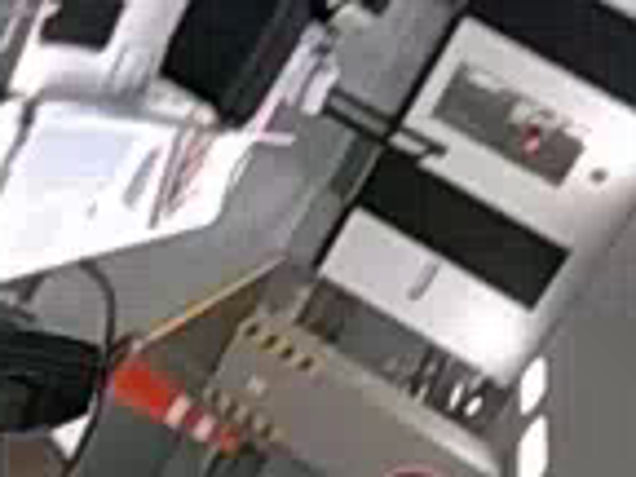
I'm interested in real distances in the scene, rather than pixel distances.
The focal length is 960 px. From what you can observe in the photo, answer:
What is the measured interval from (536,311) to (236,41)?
814.3 cm

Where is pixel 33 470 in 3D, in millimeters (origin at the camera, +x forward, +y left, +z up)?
(2080, 646, -525)

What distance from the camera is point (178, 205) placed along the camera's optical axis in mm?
1880

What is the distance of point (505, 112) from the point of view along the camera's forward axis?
8.942 meters

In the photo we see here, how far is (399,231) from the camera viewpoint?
30.312 ft

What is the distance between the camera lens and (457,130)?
9021mm

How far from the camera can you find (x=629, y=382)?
6024 millimetres

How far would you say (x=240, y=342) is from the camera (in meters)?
7.978

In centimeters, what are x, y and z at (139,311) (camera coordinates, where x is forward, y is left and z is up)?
(497.8, 94.8, -38.9)

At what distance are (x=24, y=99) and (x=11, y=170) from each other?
99 millimetres

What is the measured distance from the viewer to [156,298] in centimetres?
523.8

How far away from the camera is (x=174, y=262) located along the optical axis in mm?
5251

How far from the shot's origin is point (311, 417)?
794.0 cm

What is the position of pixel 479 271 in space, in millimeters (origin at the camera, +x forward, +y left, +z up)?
(9216, -1501, -336)
